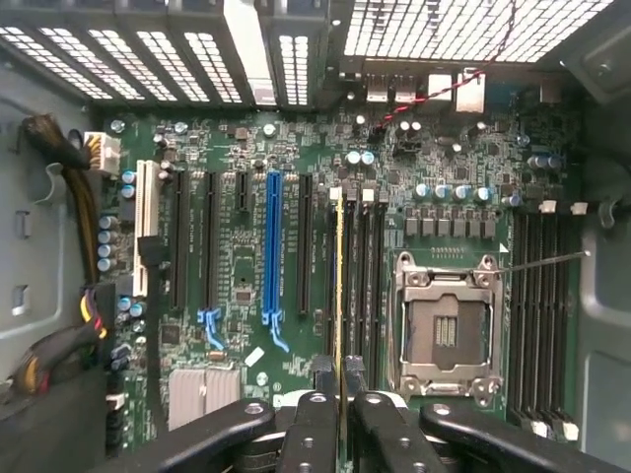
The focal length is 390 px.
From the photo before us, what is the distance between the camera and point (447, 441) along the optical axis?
95mm

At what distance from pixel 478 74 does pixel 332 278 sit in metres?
0.154

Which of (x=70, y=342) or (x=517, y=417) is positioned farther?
(x=517, y=417)

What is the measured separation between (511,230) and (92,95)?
0.933ft

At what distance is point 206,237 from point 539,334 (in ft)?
0.761

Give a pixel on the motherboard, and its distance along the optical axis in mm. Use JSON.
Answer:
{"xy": [237, 265], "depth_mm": 259}

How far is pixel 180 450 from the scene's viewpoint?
82 mm

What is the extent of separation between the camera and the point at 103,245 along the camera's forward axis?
24.9 centimetres

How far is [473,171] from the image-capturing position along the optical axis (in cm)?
26.1

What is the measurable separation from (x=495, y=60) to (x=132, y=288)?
0.264m

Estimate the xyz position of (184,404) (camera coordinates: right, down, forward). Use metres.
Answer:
(-0.083, 0.105, 0.248)

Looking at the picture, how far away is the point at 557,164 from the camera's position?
25.7cm

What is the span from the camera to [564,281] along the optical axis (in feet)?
0.852

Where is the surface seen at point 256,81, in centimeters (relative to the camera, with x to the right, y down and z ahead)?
(-3.2, -8.9, 21.5)

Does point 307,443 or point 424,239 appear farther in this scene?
point 424,239

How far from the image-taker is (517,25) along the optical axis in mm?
185

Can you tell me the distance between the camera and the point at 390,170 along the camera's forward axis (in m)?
0.260

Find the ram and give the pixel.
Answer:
(339, 287)

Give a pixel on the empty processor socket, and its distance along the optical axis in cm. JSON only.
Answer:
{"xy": [445, 330], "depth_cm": 25.8}

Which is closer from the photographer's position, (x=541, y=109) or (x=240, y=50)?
(x=240, y=50)
